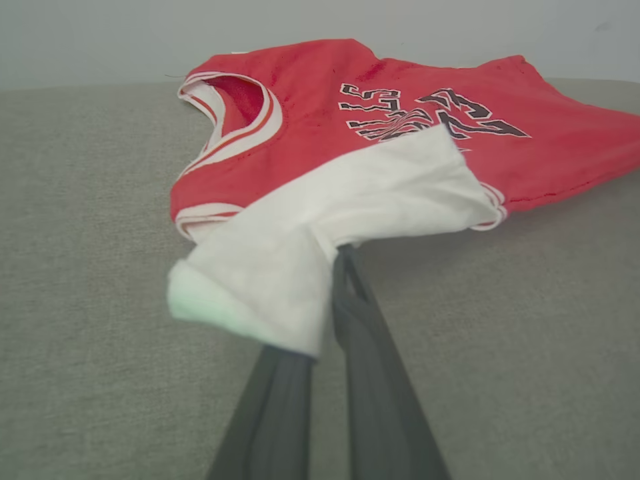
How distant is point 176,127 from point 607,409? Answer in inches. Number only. 13.9
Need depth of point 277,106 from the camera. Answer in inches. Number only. 10.5
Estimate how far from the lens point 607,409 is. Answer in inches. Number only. 6.4
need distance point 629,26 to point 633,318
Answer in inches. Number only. 29.0
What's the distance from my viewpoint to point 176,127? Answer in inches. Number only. 10.9
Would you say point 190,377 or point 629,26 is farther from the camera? point 629,26
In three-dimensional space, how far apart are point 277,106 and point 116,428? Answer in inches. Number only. 9.2
